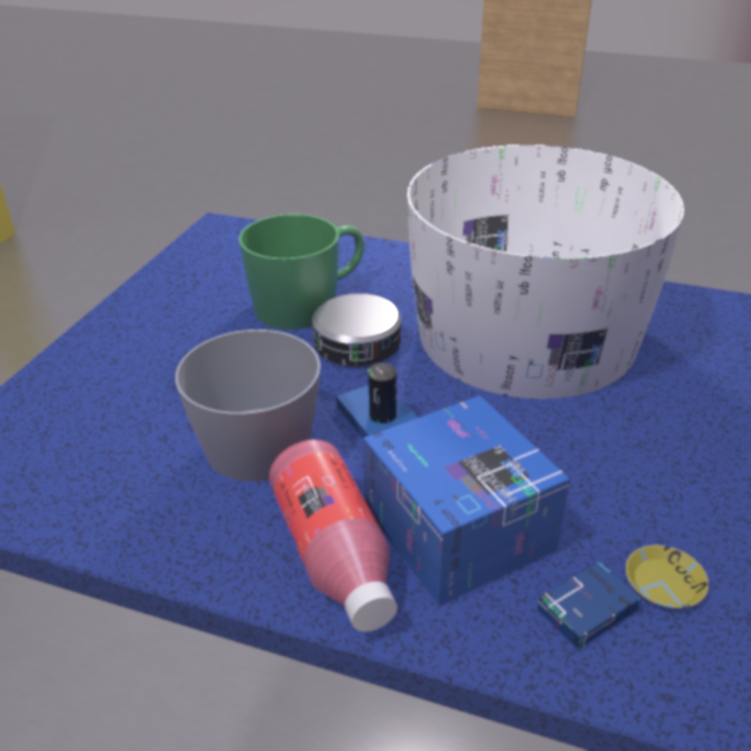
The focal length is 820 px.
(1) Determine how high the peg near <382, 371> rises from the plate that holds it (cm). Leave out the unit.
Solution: 5
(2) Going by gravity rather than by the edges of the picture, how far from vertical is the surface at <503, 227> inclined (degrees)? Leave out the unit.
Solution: 6
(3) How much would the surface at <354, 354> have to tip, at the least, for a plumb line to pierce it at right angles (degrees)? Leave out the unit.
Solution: 90
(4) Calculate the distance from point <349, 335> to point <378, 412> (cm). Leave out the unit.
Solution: 10
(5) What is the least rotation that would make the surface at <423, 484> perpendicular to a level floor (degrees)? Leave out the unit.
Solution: 90
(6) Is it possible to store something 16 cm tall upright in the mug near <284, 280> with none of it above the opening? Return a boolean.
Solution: false
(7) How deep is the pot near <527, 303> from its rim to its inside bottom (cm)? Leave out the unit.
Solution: 14
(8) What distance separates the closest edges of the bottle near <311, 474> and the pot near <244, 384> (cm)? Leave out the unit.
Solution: 2
